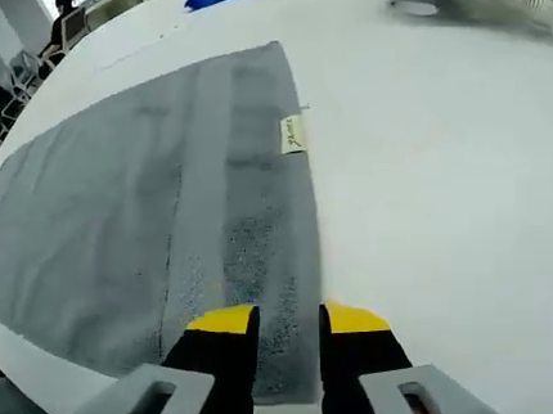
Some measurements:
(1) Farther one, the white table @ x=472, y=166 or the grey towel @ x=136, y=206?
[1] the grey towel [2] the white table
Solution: [1]
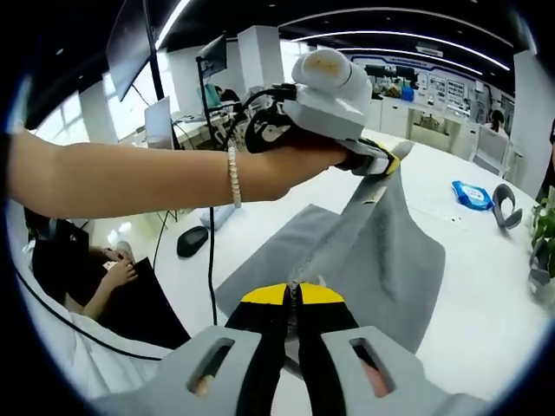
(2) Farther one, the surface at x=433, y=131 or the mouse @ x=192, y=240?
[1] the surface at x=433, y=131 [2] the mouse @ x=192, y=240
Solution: [1]
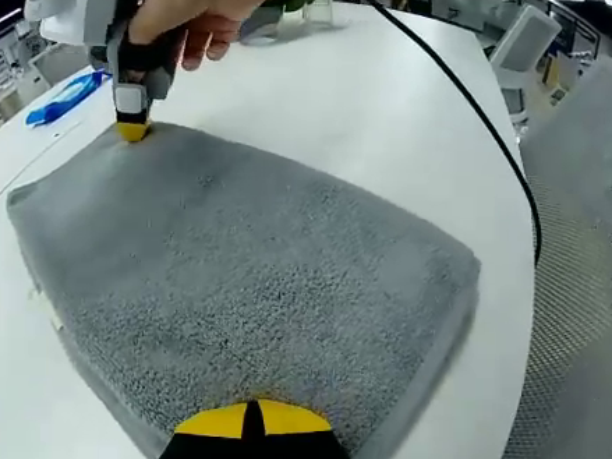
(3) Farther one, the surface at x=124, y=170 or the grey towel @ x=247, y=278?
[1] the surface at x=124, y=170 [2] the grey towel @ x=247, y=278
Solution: [1]
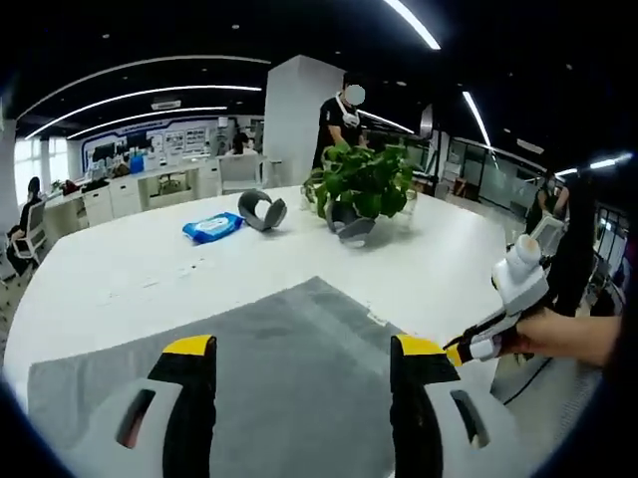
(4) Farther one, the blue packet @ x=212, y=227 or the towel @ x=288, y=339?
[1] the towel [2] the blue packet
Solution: [2]
